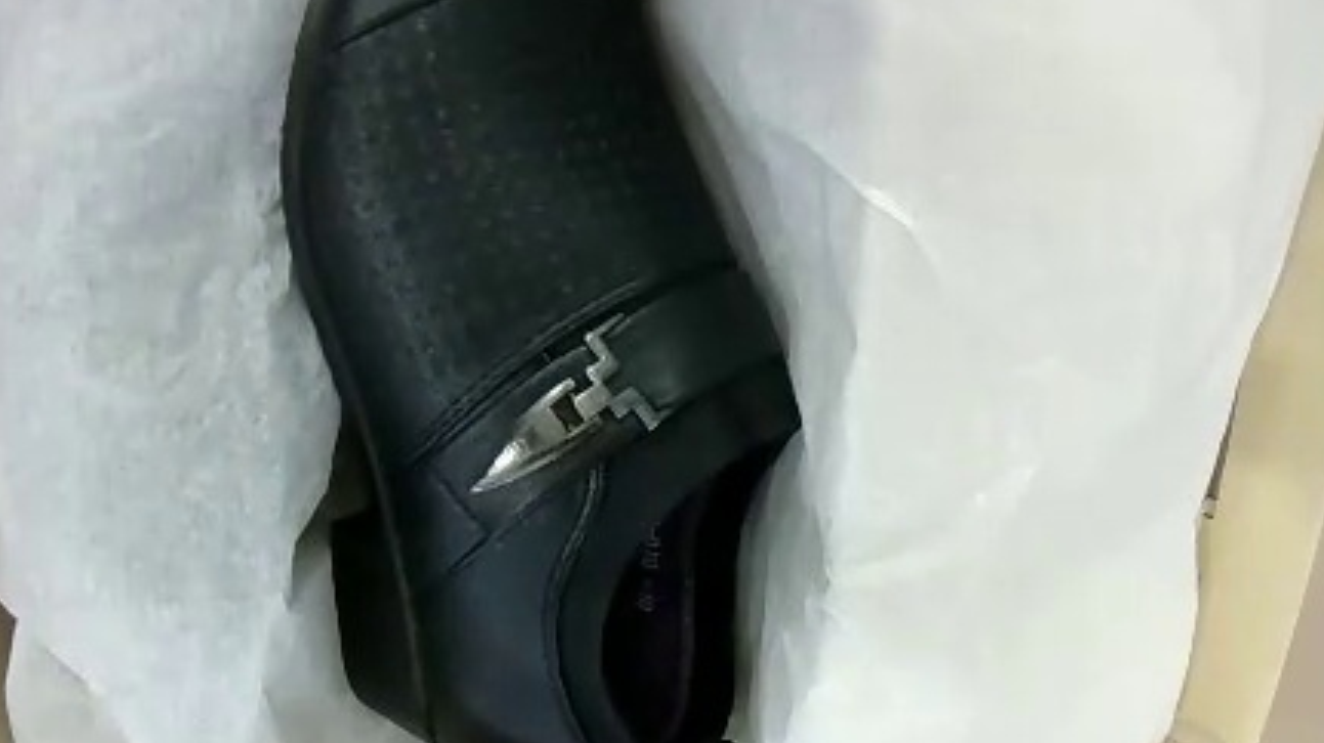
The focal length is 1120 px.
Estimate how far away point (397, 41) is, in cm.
22.0
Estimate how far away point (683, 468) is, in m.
0.242
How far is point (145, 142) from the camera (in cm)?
21.5
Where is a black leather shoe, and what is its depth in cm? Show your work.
Location: (551, 345)
Edge pixels: (309, 299), (727, 245)
Size in the image = sqrt((727 - 309)^2 + (299 - 245)^2) = 421 px
True size ≈ 9.3 cm
Depth = focal length * true size / size in the image = 1120 * 9.3 / 421 = 24.7 cm
